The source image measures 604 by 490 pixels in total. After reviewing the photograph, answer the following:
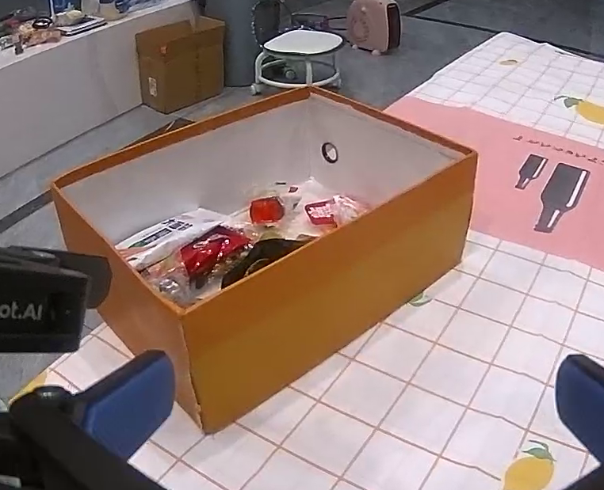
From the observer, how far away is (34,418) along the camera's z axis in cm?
8.1

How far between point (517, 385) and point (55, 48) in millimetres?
1579

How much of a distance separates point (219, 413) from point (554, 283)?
1.086ft

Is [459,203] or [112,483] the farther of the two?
[459,203]

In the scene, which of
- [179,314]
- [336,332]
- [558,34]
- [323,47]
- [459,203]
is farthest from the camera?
[558,34]

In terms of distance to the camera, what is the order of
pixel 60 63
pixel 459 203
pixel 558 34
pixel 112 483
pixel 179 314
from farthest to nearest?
1. pixel 558 34
2. pixel 60 63
3. pixel 459 203
4. pixel 179 314
5. pixel 112 483

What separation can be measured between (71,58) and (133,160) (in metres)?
1.325

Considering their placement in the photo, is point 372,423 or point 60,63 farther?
point 60,63

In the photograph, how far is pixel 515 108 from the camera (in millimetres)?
850

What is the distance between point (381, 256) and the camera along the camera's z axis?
44.1 centimetres

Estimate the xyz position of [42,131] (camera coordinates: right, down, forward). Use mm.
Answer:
(-773, -325, 1617)

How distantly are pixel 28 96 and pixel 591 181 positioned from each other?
1474 mm

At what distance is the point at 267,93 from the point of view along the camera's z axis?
195.0cm

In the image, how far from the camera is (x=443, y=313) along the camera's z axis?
19.67 inches

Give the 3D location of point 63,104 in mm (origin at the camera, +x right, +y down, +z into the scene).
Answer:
(-722, -411, 1650)

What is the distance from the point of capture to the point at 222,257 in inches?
20.10

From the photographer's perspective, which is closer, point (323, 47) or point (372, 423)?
point (372, 423)

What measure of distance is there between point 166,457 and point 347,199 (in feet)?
1.089

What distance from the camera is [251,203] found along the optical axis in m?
0.616

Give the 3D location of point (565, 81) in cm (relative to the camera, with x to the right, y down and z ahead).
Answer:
(46.6, -29.3, 95.9)

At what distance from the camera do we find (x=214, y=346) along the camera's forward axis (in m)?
0.356

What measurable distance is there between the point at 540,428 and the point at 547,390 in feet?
0.132

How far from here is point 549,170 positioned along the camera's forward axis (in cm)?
69.7
